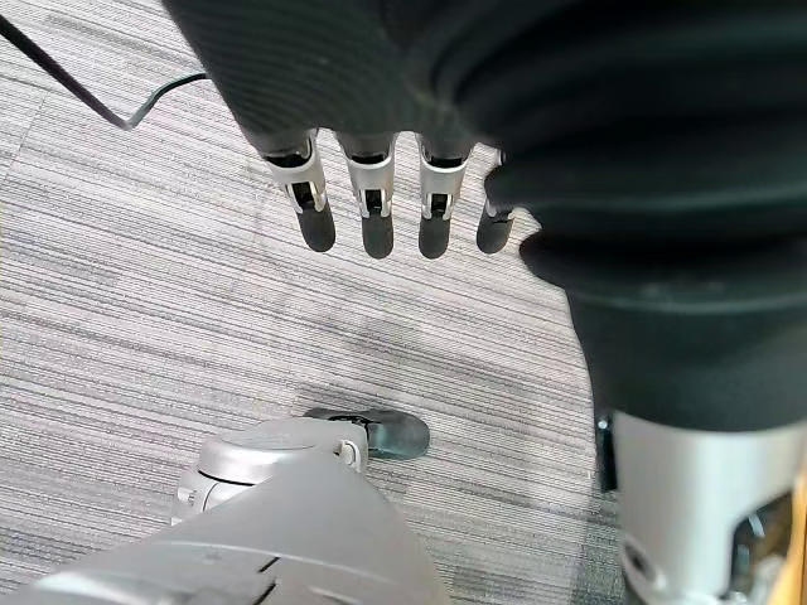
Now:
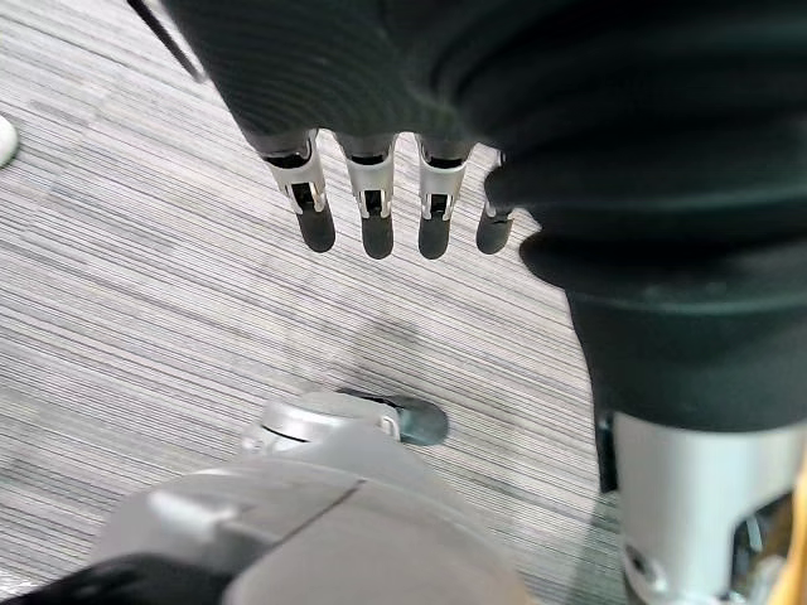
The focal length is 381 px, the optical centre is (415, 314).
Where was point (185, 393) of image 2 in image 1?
[145, 432]
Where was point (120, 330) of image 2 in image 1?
[67, 372]
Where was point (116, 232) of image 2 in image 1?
[53, 268]
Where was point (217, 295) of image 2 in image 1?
[169, 324]
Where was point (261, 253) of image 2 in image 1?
[212, 275]
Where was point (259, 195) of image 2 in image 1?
[204, 214]
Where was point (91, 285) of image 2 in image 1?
[32, 327]
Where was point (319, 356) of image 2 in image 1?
[287, 377]
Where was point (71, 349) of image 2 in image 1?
[17, 398]
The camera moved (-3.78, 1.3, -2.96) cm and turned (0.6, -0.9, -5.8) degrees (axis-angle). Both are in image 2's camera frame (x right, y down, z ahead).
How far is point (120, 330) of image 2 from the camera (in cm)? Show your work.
Same point in image 1: (67, 372)
Lens distortion: small
Without the rotation = (67, 372) rotated by (-0.6, 0.9, 5.8) degrees = (73, 340)
Disparity in x = 73 - 120 = -47 px
Pixels from centre = 73 - 415 = -342 px
Depth = (focal length * move right - pixels from centre * move ahead) / disparity = (381 * (-3.78) - (-342) * (-2.96)) / (-47) = (-1440.18 - 1012.32) / (-47) = -2452.5 / (-47) = 52.2 cm
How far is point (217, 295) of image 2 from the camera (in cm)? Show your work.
Same point in image 1: (169, 324)
Lens distortion: small
Without the rotation = (169, 324) rotated by (-0.6, 0.9, 5.8) degrees = (177, 304)
Disparity in x = 177 - 217 = -40 px
Pixels from centre = 177 - 415 = -238 px
Depth = (focal length * move right - pixels from centre * move ahead) / disparity = (381 * (-3.78) - (-238) * (-2.96)) / (-40) = (-1440.18 - 704.48) / (-40) = -2144.66 / (-40) = 53.6 cm
